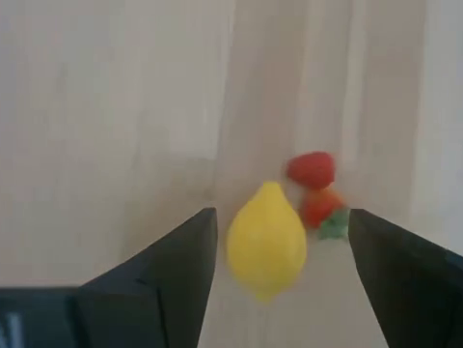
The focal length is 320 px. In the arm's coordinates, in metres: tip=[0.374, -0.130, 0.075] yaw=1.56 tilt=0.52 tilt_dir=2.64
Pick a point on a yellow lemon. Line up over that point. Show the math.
Yellow lemon: at (267, 241)
Where the gripper would land: (250, 223)
Gap right in the image ≈ 0.007 m
Gap up in the image ≈ -0.008 m
Image right, in the arm's axes = (cos(yaw), sin(yaw)) = (cos(1.56), sin(1.56)) = (0.011, 1.000)
Image up, in the arm's axes = (-sin(yaw), cos(yaw)) = (-1.000, 0.011)
Move = gap right × image right + gap up × image up = 0.007 × (0.011, 1.000) + (-0.008) × (-1.000, 0.011) = (0.008, 0.007) m
Goal = tip + move = (0.374, -0.130) + (0.008, 0.007) = (0.382, -0.123) m
Distance to move = √(0.008² + 0.007²) = 0.011 m
Lined up already (within 0.02 m)? 0.011 < 0.02, so yes
